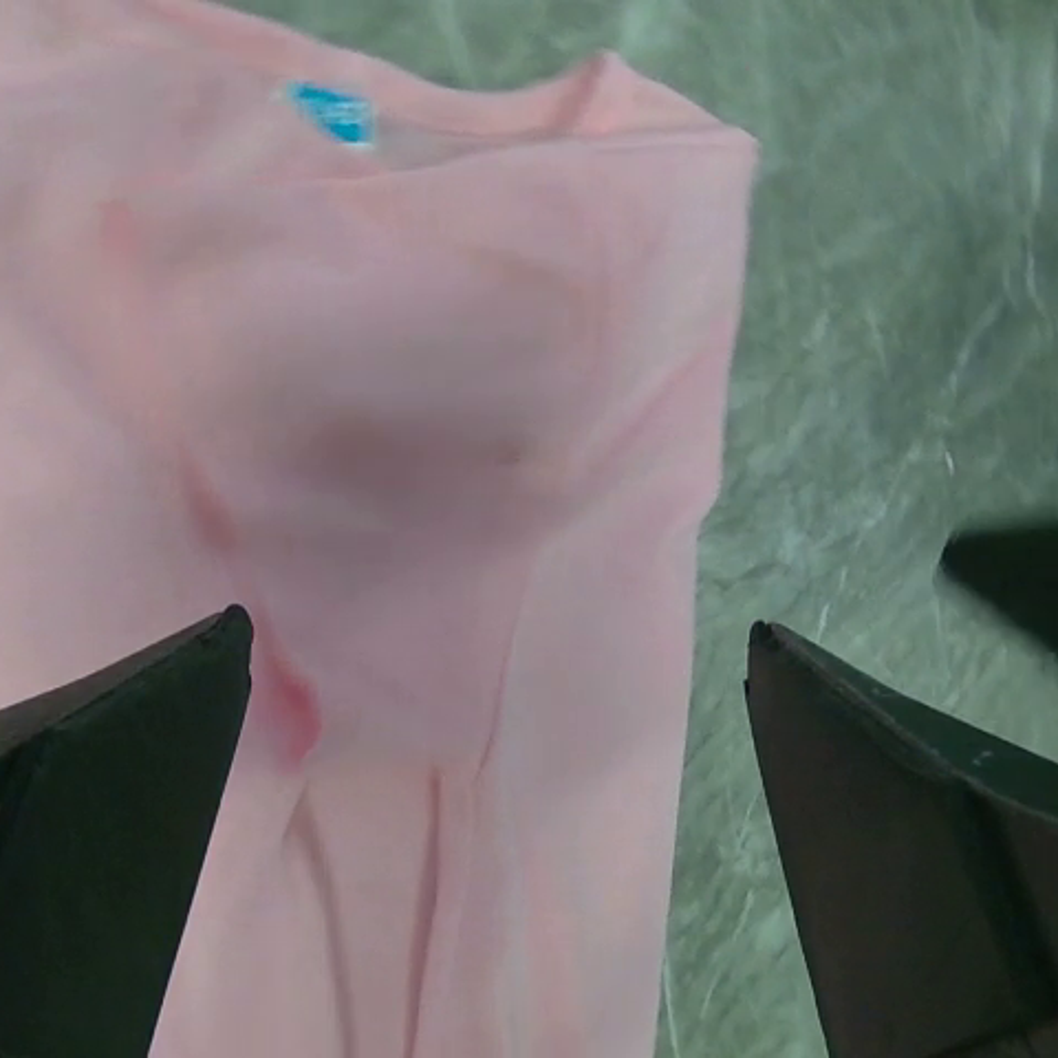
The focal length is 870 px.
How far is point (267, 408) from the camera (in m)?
0.225
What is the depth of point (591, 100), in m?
0.262
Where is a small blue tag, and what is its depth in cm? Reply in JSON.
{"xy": [344, 115], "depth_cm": 23.0}
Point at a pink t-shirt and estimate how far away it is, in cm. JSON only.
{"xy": [177, 353], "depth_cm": 21.4}
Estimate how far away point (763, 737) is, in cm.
13.9
